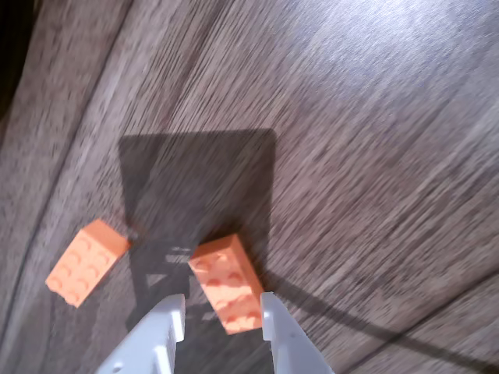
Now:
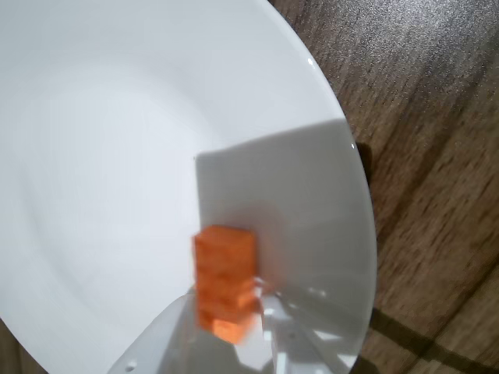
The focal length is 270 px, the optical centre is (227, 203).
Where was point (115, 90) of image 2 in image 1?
out of view
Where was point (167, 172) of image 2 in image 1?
out of view
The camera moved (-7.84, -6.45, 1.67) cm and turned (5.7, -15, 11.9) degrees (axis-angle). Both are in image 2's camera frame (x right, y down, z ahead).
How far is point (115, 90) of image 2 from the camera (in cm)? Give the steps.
Match in image 1: out of view, so can't triangulate
Depth by eye: about 10.7 cm
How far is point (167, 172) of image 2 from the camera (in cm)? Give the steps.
Match in image 1: out of view, so can't triangulate
Depth by eye: about 10.9 cm
